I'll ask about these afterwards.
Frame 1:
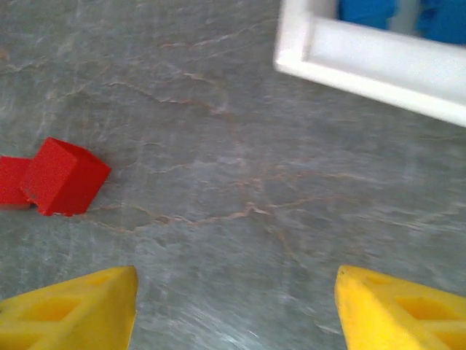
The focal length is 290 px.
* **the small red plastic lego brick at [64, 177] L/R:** left
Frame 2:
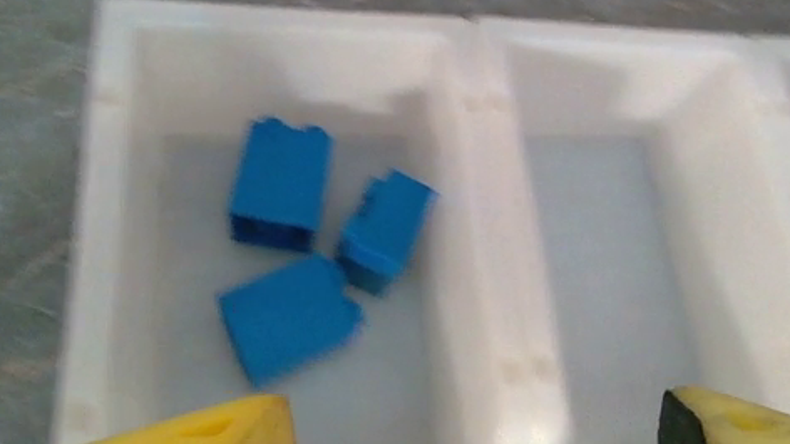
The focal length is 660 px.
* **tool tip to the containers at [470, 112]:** 139 millimetres
